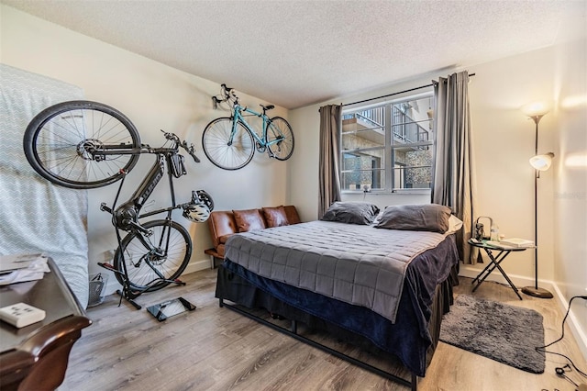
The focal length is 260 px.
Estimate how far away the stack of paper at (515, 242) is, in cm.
264.6
